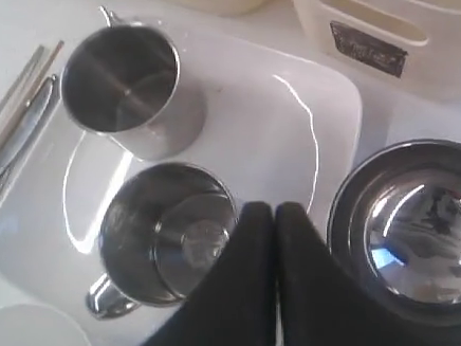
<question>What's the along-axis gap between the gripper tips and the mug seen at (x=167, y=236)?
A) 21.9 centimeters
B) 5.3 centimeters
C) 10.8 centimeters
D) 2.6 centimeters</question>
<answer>A</answer>
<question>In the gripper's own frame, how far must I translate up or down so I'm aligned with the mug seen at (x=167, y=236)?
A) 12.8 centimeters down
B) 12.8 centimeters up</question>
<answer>A</answer>
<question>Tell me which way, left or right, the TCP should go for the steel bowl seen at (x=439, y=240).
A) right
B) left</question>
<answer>A</answer>
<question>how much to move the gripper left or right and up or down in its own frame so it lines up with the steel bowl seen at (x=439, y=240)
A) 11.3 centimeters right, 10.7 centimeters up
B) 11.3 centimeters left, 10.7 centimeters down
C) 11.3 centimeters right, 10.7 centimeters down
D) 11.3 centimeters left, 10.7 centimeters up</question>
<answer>C</answer>
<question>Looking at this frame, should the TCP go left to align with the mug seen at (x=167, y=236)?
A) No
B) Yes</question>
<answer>B</answer>
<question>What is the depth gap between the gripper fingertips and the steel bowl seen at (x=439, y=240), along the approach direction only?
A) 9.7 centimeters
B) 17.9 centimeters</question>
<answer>B</answer>
